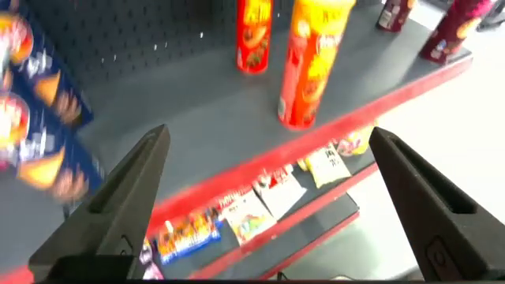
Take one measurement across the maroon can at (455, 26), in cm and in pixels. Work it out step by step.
Real size ≈ 5.8 cm
Endpoints: (444, 17), (467, 35)
Size in pixels = √((467 - 444)² + (35 - 17)²) = 29 px
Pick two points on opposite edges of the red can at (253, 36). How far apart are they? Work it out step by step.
Real size ≈ 6.0 cm
Endpoints: (236, 35), (269, 37)
Size in pixels = √((269 - 236)² + (37 - 35)²) = 33 px
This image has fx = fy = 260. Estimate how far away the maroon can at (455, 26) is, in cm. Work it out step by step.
Depth = focal length × real size / size in pixels = 260 × 5.8 / 29 = 52.0 cm
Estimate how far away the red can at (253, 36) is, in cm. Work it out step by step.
Depth = focal length × real size / size in pixels = 260 × 6.0 / 33 = 47.3 cm
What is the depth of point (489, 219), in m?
0.08
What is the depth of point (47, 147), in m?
0.26
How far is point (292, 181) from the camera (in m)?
0.84
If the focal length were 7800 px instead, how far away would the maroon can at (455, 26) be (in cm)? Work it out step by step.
Depth = focal length × real size / size in pixels = 7800 × 5.8 / 29 = 1560.0 cm
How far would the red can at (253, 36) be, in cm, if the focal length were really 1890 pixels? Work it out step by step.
Depth = focal length × real size / size in pixels = 1890 × 6.0 / 33 = 343.6 cm
